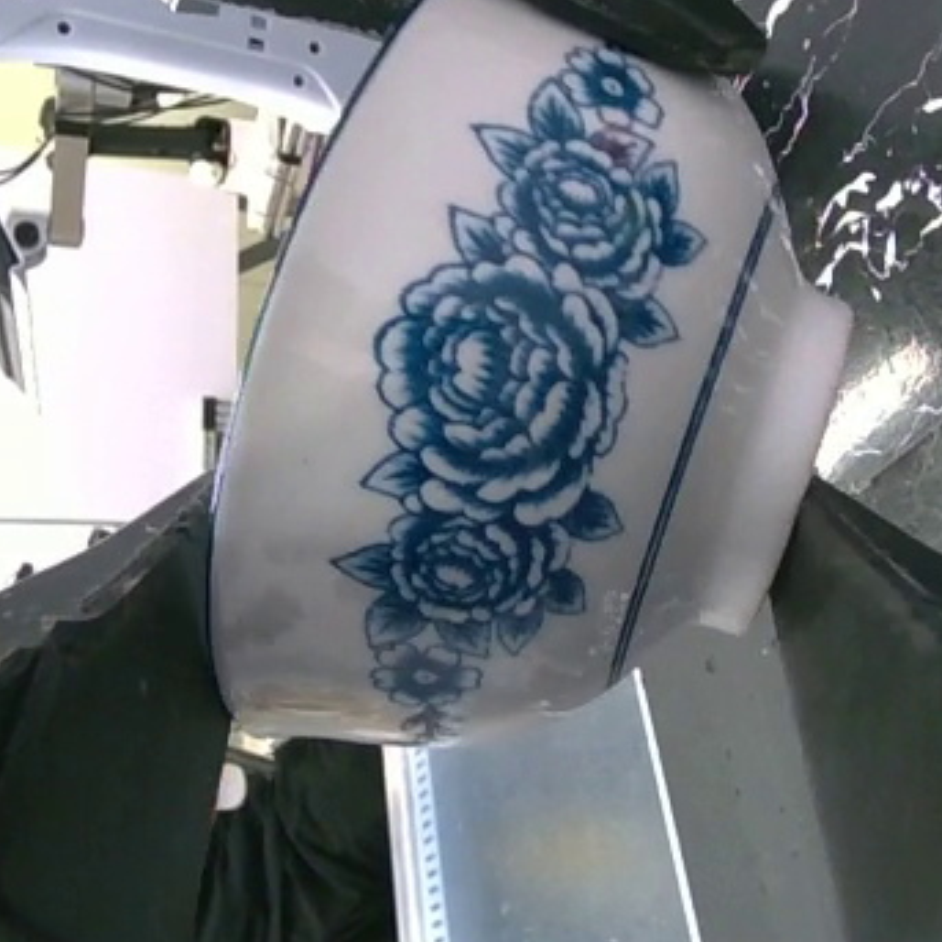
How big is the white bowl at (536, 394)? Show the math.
Real size: about 8.3 cm
Edge pixels: (405, 739), (659, 68)
Apparent size = sqrt((659 - 405)^2 + (739 - 68)^2) = 717 px
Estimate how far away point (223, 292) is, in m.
2.731
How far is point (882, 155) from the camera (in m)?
0.406
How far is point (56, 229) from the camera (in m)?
1.011
